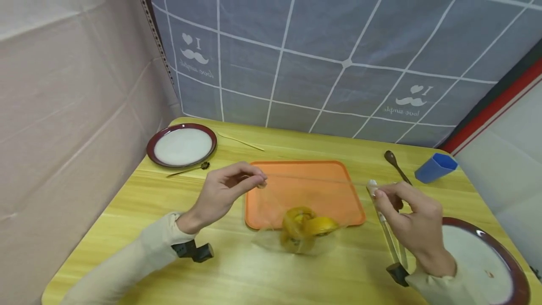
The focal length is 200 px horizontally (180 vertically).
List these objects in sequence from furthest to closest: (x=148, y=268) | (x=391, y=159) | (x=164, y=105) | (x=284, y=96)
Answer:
1. (x=164, y=105)
2. (x=391, y=159)
3. (x=284, y=96)
4. (x=148, y=268)

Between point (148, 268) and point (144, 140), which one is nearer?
point (148, 268)

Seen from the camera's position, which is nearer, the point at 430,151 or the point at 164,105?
the point at 430,151

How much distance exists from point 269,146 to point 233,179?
1.086ft

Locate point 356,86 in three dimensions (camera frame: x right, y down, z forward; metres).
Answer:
(0.224, -0.193, 0.523)

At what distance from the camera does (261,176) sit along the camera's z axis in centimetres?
28.3

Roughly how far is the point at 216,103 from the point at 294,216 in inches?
18.54

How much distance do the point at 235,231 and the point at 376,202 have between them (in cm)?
31.8

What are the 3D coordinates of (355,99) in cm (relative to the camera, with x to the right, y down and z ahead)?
(23.6, -16.4, 55.9)

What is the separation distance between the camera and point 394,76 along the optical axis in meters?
0.501

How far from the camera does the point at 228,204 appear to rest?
11.00 inches

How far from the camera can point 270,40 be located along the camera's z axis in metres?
0.453

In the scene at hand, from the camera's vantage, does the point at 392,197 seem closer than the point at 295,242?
Yes

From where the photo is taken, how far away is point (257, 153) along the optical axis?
0.613m

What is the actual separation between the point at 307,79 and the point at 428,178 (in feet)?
1.498

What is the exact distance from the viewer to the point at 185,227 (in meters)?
0.286

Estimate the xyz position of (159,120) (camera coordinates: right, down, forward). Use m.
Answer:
(-0.425, -0.130, 0.743)

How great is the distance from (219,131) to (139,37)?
1.234 feet

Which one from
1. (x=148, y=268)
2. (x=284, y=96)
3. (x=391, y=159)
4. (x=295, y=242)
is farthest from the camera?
(x=391, y=159)

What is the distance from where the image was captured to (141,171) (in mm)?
554

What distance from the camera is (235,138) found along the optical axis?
0.657m

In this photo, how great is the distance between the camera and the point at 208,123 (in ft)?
2.328

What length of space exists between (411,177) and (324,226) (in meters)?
0.428
